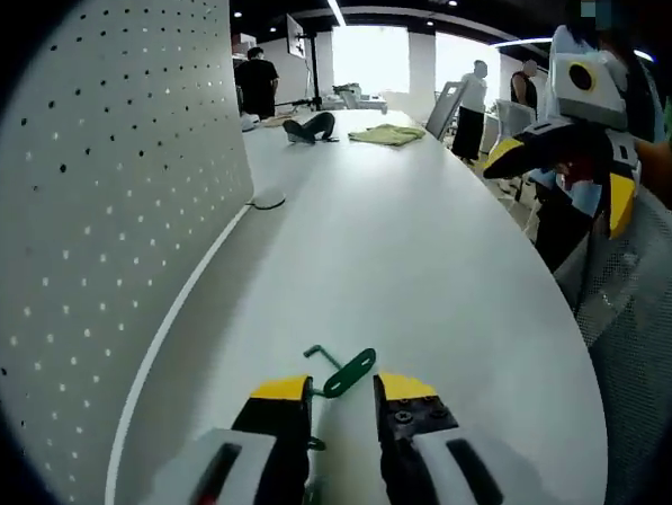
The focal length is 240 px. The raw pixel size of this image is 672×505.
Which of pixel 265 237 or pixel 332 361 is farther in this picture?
pixel 265 237

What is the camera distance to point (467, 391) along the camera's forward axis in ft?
0.421

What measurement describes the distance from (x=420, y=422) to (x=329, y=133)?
771 mm

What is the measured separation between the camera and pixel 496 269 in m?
0.219

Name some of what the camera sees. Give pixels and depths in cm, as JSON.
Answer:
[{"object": "white desk", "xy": [423, 269], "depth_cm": 22.8}, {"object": "green hook assembly", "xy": [340, 374], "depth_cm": 13.4}]

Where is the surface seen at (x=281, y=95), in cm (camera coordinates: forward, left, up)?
(422.6, 116.8, 339.6)

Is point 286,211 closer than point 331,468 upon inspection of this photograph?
No

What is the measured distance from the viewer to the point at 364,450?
0.353ft

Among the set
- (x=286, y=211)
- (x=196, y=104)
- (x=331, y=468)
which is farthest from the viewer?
(x=286, y=211)

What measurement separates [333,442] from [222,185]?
0.306 m

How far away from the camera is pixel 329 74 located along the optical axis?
4.166 meters

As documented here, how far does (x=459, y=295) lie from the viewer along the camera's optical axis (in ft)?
0.648

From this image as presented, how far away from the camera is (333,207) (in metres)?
0.335

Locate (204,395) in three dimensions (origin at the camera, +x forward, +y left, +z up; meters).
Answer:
(0.136, 0.101, -0.106)

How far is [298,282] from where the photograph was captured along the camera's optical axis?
0.225 meters

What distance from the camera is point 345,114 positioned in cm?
127.7

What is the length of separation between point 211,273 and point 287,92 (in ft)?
17.475

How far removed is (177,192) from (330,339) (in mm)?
206
